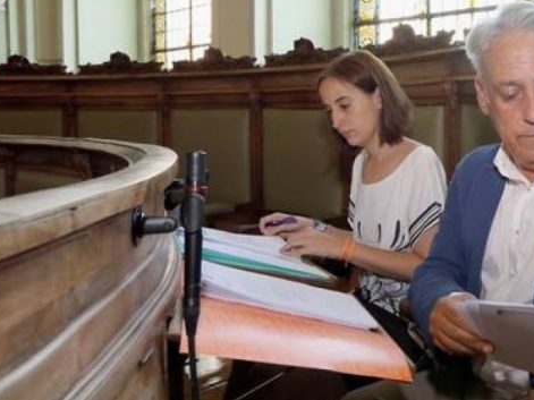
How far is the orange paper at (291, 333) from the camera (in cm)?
110.9
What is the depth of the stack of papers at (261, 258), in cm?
170.0
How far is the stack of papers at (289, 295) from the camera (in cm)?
131.1
